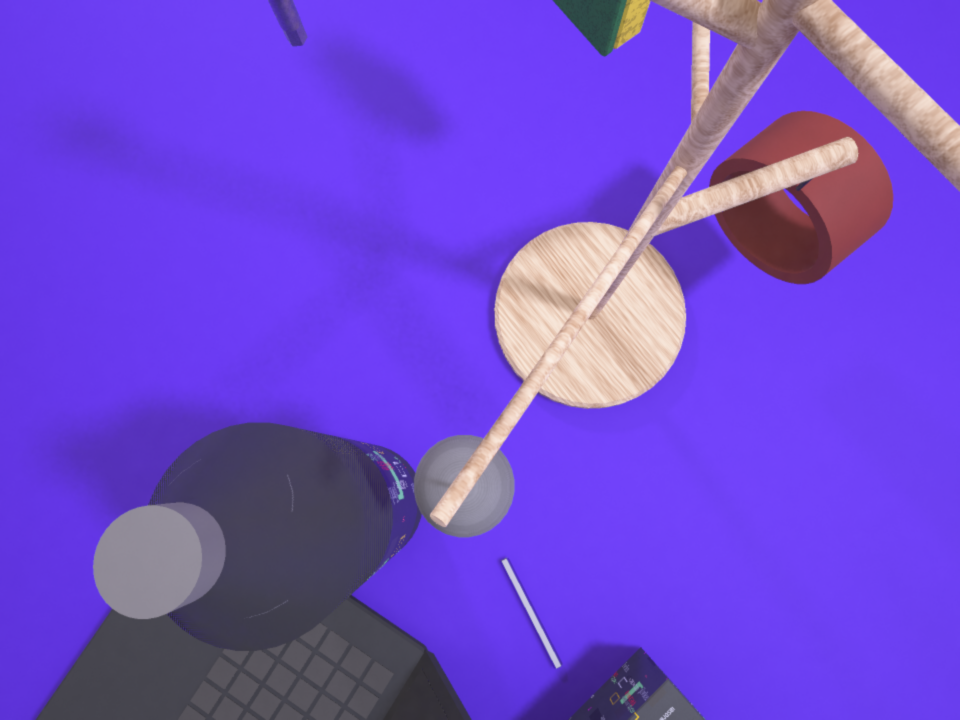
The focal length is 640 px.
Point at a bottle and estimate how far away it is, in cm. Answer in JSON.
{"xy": [258, 534], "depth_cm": 20.6}
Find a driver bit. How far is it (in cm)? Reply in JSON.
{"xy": [531, 613], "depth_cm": 46.0}
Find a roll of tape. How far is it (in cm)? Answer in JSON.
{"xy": [826, 199], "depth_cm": 34.8}
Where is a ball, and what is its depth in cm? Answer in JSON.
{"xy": [481, 498], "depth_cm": 23.3}
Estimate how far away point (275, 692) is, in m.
0.45
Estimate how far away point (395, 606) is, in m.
0.47
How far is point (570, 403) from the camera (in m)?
0.48
